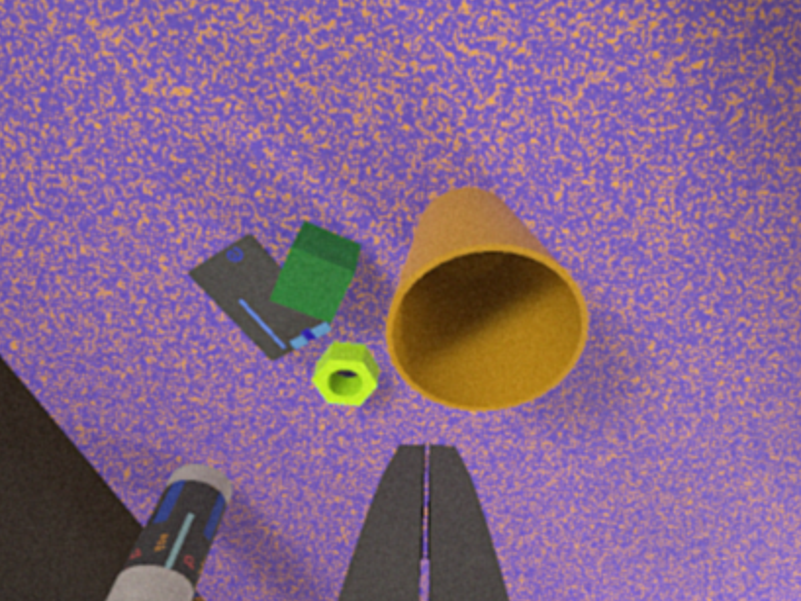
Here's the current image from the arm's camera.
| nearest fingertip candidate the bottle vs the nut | The nut. |
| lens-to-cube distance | 289 millimeters. |
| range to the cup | 304 millimeters. |
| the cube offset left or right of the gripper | 65 millimeters to the left. |
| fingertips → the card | 240 millimeters. |
